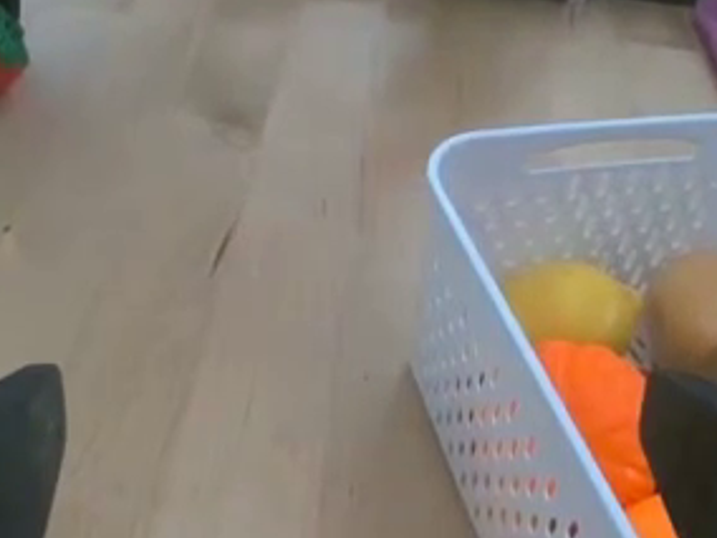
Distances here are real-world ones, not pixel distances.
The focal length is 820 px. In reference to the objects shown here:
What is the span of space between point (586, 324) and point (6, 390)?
209 millimetres

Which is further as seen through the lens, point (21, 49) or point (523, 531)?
point (21, 49)

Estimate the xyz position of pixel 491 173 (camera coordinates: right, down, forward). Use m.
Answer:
(0.041, -0.030, 0.266)

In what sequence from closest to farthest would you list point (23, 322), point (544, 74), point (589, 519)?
point (589, 519) → point (23, 322) → point (544, 74)

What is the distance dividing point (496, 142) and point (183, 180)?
153 mm

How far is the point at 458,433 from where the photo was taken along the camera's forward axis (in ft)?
0.839

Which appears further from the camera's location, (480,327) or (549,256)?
(549,256)

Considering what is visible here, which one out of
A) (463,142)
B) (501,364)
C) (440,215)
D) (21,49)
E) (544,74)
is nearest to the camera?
(501,364)

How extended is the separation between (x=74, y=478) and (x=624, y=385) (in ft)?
0.543

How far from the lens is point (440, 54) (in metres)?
0.465

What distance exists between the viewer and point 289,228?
344 millimetres

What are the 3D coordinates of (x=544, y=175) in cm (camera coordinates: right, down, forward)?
(5.8, -3.0, 27.1)

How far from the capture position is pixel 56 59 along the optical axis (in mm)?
412

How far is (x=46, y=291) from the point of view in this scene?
29.9cm

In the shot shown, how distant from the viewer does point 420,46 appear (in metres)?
0.467

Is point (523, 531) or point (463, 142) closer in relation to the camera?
point (523, 531)

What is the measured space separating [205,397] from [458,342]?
91 millimetres

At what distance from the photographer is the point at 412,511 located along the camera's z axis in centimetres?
25.9

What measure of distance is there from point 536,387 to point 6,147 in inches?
10.64

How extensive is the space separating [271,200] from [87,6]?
194mm

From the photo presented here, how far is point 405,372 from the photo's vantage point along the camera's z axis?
299mm

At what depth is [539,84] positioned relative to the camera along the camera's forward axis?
1.488ft

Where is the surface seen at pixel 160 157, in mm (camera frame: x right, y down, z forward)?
(-90, -50, 366)
